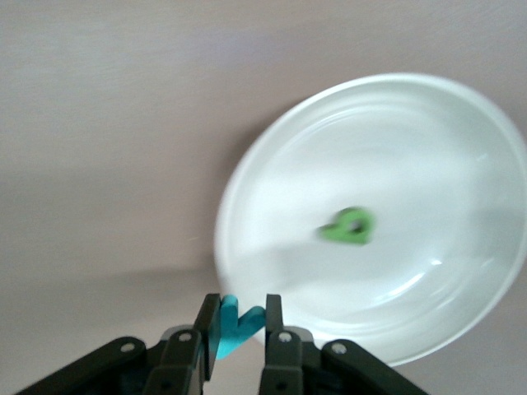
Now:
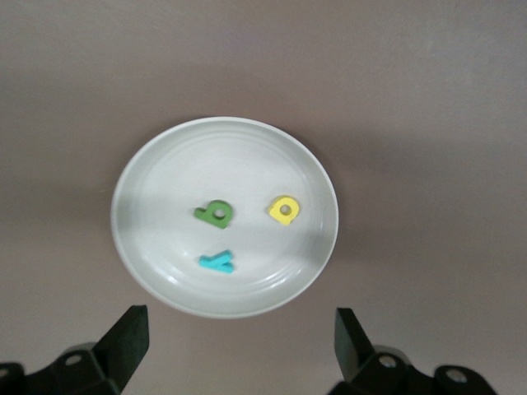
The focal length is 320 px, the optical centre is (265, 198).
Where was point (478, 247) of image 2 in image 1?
out of view
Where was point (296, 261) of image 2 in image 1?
[471, 258]
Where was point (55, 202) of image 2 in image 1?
[142, 272]
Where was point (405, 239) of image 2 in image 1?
out of view
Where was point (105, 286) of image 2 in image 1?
[227, 363]
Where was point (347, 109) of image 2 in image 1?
[494, 25]
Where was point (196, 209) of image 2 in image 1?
[323, 228]
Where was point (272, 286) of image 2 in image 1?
[445, 302]
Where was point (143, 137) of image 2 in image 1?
[232, 154]
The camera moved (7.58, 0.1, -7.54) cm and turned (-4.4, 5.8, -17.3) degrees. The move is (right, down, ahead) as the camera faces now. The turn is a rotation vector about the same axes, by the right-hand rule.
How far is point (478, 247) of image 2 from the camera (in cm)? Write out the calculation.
In image 1: out of view, so can't triangulate
Depth by eye ≈ 33.7 cm
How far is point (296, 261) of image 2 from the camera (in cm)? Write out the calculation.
In image 1: (471, 258)
Lens distortion: small
Corrected for the turn = (471, 258) rotated by (4.4, -5.8, 17.3) degrees = (404, 280)
Disparity in x = 404 - 296 = 108 px
Pixels from centre = 404 - 265 = 139 px
Depth = (focal length * move right - pixels from centre * move ahead) / disparity = (320 * 7.58 - 139 * (-7.54)) / 108 = (2425.6 - (-1048.06)) / 108 = 3473.66 / 108 = 32.2 cm
